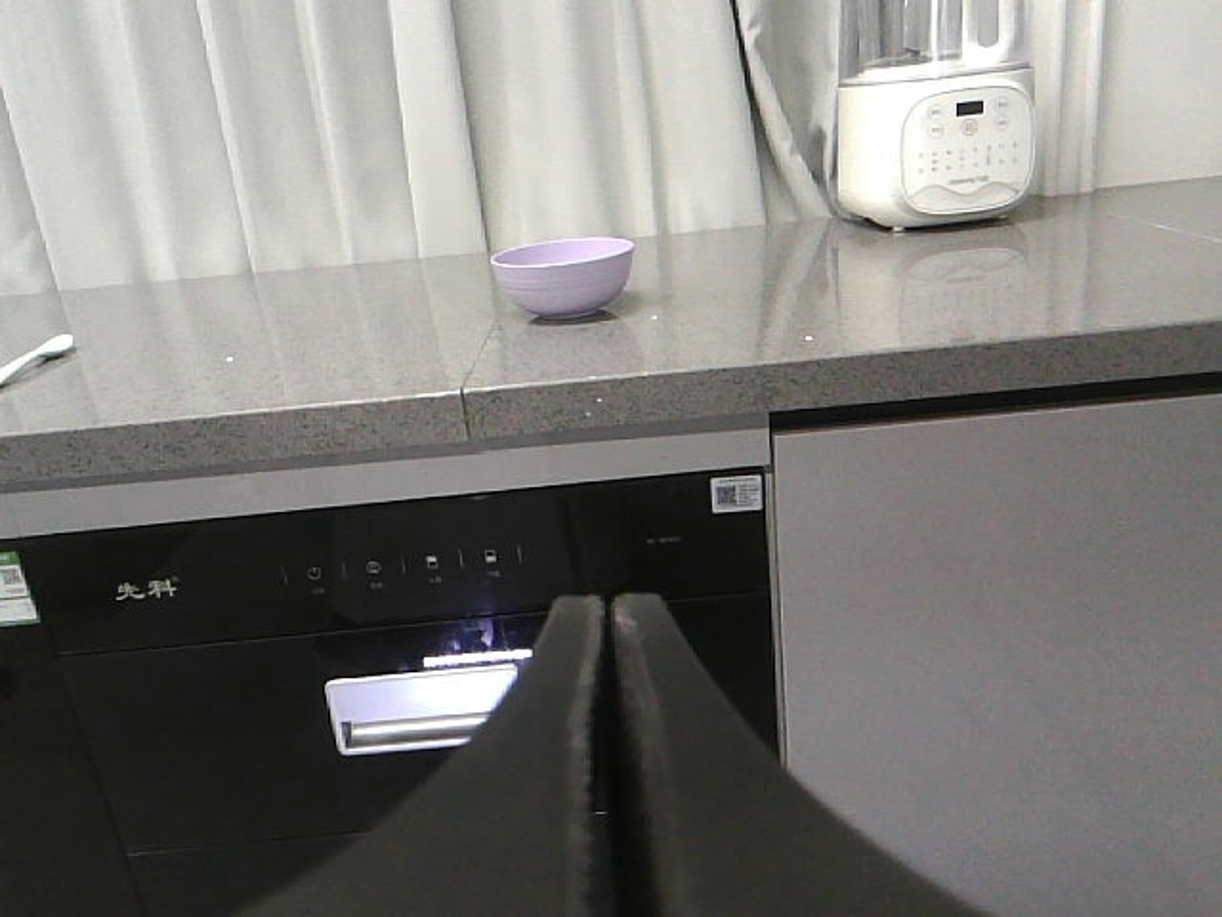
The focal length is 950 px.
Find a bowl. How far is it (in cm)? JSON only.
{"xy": [566, 277], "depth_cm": 82.1}
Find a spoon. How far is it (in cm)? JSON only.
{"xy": [52, 348], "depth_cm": 91.9}
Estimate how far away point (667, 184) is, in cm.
128.4
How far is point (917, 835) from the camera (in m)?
0.852
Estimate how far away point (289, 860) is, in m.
0.883
